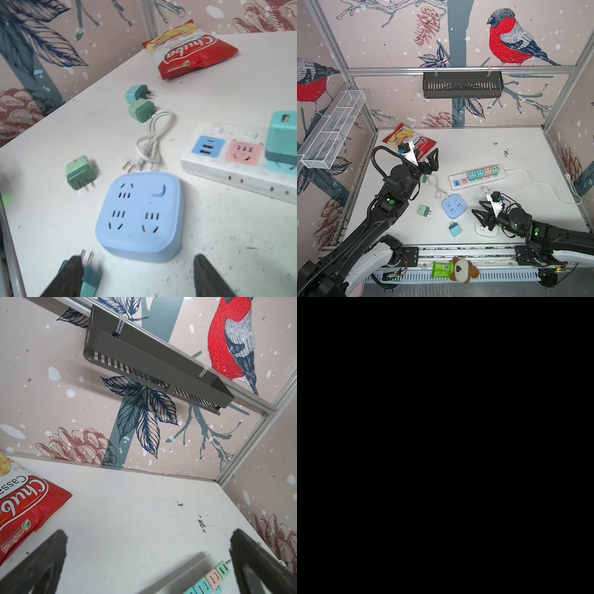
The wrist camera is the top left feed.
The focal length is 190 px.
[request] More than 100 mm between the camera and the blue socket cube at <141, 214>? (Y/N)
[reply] Y
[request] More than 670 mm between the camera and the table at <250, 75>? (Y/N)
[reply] N
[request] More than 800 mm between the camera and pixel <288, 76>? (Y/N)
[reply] N
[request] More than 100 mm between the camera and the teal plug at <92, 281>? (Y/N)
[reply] Y
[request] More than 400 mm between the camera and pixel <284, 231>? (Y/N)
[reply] N
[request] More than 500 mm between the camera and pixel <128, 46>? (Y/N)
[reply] Y
